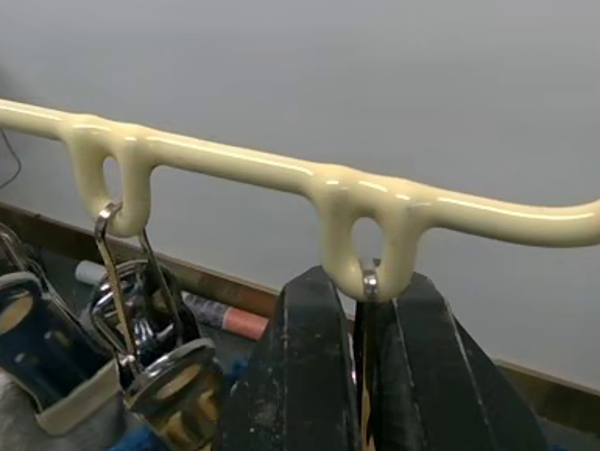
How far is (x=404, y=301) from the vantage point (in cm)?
8.0

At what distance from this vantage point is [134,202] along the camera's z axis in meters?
0.094

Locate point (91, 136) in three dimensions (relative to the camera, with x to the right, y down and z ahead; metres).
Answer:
(-0.031, -0.013, 0.091)

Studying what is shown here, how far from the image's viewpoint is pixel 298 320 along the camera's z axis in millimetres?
78

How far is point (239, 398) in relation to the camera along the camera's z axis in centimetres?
7.0

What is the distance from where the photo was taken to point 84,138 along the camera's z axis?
0.300ft

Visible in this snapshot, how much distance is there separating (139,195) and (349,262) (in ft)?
0.113

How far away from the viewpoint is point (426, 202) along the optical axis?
0.251 feet

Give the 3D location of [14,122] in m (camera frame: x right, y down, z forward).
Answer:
(-0.048, -0.017, 0.102)

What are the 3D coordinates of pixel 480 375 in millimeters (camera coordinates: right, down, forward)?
(21, 18, 72)

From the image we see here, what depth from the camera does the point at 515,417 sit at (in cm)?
6.7

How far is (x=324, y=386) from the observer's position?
0.225 ft

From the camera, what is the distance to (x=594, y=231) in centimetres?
7.1

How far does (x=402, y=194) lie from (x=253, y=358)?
0.028m
